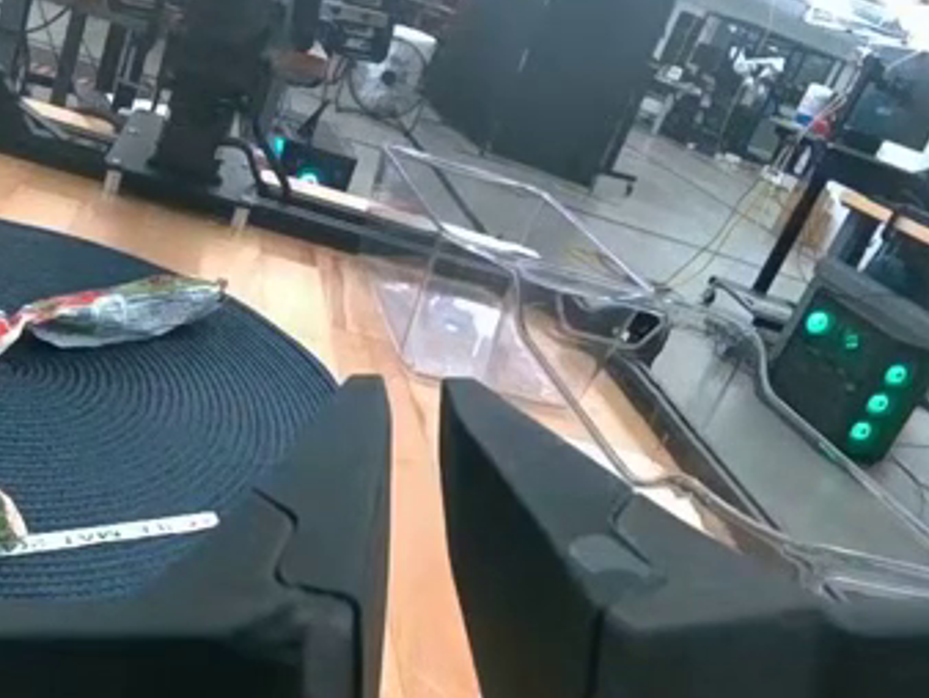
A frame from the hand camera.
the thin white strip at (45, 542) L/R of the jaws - left
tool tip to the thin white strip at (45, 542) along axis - 18.2 centimeters
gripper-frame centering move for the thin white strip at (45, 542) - left: 12.2 centimeters and down: 15.5 centimeters
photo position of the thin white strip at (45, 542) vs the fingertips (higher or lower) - lower
